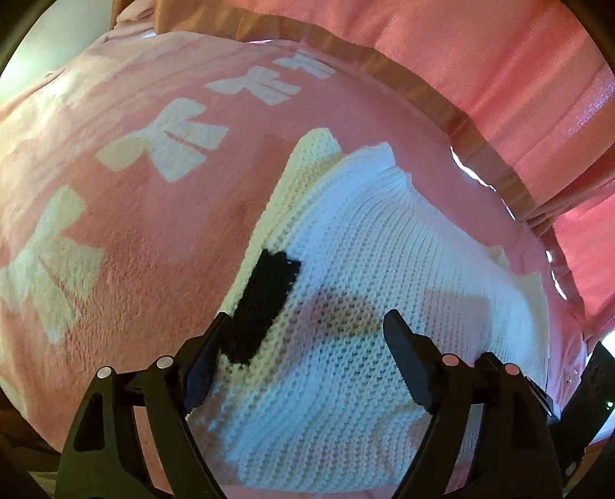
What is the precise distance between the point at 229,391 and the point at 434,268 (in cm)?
15.3

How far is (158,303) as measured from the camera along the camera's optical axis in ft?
0.378

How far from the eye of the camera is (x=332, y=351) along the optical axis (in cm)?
11.2

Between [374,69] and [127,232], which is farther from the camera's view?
[374,69]

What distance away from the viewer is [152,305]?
114 millimetres

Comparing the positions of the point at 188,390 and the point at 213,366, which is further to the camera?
the point at 213,366

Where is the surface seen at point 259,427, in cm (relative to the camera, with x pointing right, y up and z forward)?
(-2.2, -8.0, 8.7)

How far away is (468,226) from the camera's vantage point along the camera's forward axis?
276 millimetres

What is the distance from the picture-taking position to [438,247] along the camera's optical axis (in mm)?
169

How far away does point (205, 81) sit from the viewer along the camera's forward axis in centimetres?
21.1

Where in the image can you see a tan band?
(428, 93)

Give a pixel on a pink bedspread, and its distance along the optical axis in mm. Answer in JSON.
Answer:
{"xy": [161, 215], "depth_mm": 136}

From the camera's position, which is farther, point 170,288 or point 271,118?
point 271,118

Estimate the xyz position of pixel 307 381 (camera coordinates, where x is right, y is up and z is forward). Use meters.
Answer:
(0.000, -0.060, 0.101)

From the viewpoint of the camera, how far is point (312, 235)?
0.121 meters

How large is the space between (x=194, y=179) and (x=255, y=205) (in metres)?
0.051

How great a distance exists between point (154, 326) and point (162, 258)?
41mm

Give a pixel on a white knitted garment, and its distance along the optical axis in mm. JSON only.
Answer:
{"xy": [346, 276], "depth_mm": 127}

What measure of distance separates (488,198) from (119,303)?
56.1 cm

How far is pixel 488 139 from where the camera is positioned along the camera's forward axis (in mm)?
301
